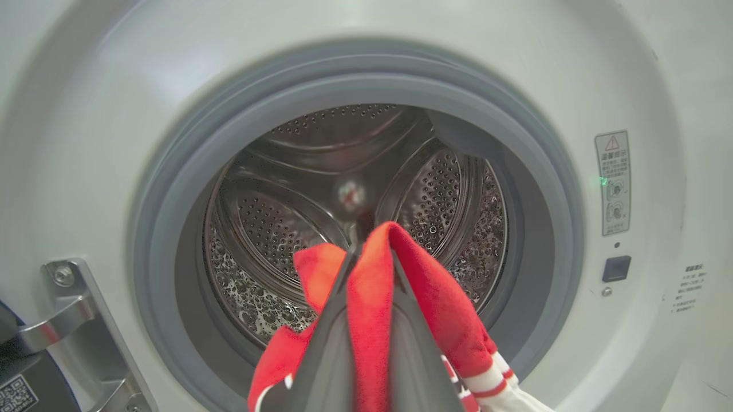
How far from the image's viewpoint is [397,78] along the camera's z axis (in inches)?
5.89

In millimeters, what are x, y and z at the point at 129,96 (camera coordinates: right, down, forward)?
(-122, -55, 142)

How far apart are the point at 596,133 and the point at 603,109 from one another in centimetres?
1.5

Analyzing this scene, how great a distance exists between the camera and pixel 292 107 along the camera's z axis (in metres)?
0.150

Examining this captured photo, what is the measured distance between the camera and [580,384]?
0.785 ft

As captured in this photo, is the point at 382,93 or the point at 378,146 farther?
the point at 378,146

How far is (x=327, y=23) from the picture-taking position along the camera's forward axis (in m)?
0.139

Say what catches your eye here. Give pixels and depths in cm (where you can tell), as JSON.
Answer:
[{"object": "washing machine", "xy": [115, 115], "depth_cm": 14.4}, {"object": "red jersey", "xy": [446, 309]}]

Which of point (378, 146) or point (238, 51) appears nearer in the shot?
point (238, 51)

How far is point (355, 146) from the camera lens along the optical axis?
0.446 metres

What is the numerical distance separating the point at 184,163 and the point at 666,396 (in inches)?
17.49

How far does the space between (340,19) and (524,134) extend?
0.121 meters

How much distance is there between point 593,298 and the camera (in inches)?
8.40

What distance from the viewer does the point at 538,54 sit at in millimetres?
154

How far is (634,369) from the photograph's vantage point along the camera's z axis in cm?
22.0

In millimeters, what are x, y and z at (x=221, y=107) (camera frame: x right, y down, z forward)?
(-75, -49, 146)

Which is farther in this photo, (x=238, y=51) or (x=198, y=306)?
(x=198, y=306)

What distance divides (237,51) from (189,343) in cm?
19.0
